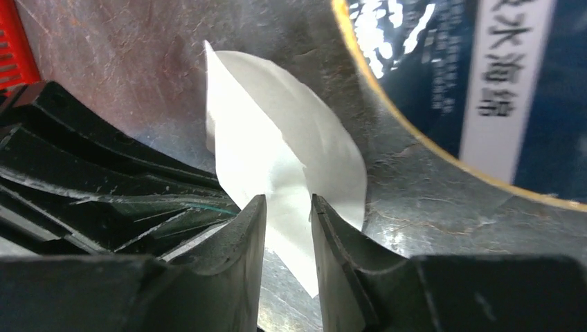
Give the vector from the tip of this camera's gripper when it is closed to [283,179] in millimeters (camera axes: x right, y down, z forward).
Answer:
(-2, -11, -6)

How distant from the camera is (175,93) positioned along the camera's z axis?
0.663 ft

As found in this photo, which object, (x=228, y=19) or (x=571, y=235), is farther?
(x=228, y=19)

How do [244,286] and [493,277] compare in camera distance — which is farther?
[244,286]

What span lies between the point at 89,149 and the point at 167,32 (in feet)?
0.269

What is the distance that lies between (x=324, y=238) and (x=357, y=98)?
0.191ft

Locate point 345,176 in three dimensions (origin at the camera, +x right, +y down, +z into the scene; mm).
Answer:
(23, 5, 133)

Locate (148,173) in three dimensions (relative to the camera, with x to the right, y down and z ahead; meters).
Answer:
(-0.077, 0.004, 0.158)

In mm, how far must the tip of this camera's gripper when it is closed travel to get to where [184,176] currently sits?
62

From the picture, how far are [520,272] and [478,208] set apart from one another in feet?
0.283

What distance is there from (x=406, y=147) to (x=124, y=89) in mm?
234

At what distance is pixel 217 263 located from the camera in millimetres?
71

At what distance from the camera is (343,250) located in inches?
3.21

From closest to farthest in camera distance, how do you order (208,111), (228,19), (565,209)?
(565,209) < (228,19) < (208,111)

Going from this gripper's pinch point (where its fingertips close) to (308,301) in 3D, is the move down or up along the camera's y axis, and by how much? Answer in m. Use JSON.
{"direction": "down", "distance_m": 0.080}

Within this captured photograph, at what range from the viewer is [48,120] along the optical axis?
5.25 inches

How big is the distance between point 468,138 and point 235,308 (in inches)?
2.46

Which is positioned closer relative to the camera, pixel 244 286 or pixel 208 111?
pixel 244 286

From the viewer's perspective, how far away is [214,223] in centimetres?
18.4

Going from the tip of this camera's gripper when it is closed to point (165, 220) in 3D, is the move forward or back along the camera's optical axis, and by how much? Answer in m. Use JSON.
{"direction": "forward", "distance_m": 0.020}

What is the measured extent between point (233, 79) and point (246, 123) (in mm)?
21

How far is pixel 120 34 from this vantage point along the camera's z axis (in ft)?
0.696

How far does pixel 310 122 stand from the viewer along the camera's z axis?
13.0cm

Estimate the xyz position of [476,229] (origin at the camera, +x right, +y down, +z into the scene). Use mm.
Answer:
(70, 24, 112)

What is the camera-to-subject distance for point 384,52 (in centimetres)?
6.5

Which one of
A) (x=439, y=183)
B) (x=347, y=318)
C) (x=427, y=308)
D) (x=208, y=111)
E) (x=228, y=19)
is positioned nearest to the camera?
(x=427, y=308)

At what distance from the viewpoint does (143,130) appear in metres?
0.260
